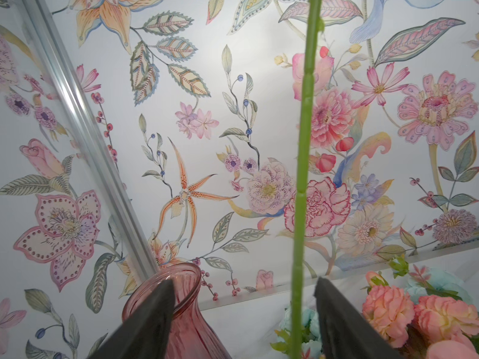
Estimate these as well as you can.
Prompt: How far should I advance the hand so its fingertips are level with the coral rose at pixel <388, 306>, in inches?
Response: About 3.6 inches, forward only.

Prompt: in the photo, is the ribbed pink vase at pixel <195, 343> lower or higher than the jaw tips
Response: In the photo, the ribbed pink vase at pixel <195, 343> appears lower than the jaw tips.

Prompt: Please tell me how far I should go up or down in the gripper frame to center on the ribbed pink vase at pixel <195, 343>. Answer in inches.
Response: The gripper should go 8.0 inches down.

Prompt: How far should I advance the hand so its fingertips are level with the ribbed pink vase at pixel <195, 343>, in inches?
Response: About 3.0 inches, forward only.

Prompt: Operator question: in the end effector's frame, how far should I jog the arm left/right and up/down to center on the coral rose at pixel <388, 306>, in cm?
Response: It's 17.4 centimeters right and 15.5 centimeters down in the gripper's frame.

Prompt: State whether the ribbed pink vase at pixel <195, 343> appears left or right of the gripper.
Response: I'd say left.

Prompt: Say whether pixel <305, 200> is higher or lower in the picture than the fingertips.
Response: Pixel <305, 200> is higher in the picture.

